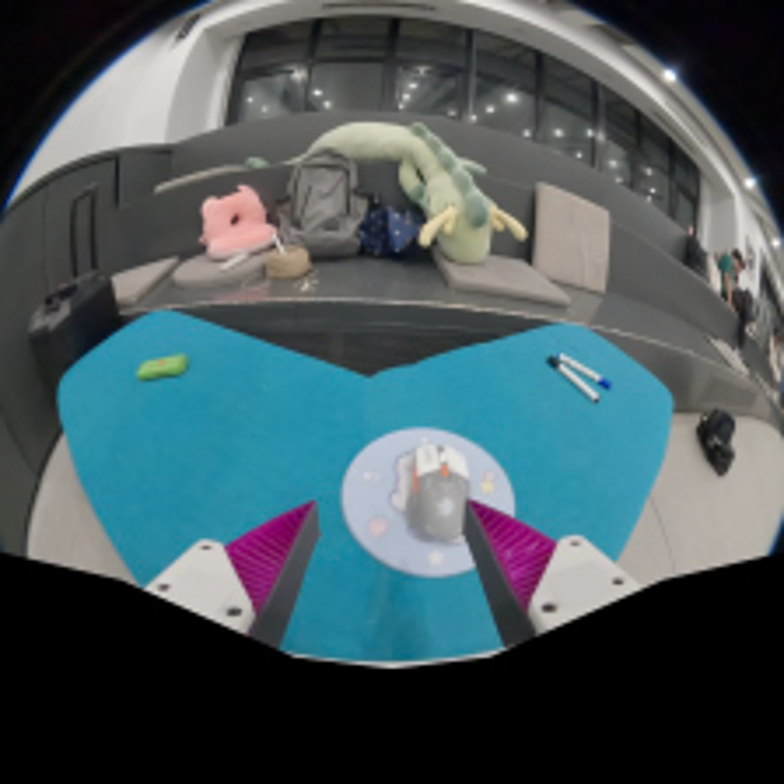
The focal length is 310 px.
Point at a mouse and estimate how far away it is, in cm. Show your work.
Position in the image: (439, 484)
Opposite edges: (412, 490), (468, 497)
Span in pixels = sqrt((468 - 412)**2 + (497 - 490)**2) = 56 px
Actual span ~ 5.7 cm
Distance from the camera = focal length * actual span / span in pixels = 310 * 5.7 / 56 = 31.6 cm
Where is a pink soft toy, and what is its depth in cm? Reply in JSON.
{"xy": [236, 225], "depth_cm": 98.3}
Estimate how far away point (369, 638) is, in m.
0.20
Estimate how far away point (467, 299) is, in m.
0.84
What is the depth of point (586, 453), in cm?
39.8
